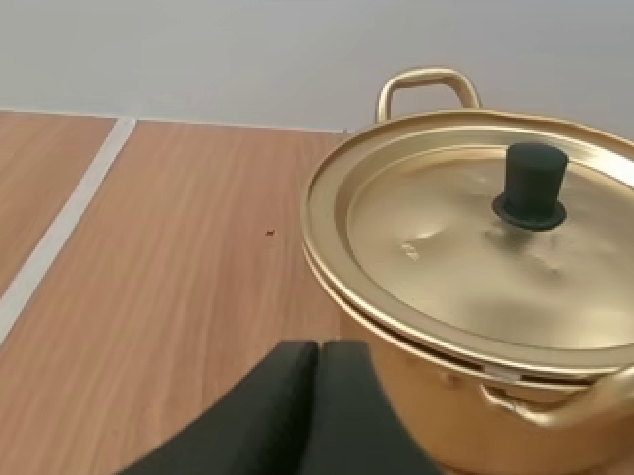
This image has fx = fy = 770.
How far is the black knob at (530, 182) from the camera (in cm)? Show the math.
Actual size ~ 3.1 cm
Endpoints: (529, 228), (532, 144)
Size in pixels = sqrt((532 - 529)**2 + (228 - 144)**2) = 84 px
Distance = focal length * actual size / size in pixels = 770 * 3.1 / 84 = 28.4 cm
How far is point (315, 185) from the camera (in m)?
0.30
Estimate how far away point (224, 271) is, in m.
0.36
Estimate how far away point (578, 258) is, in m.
0.27
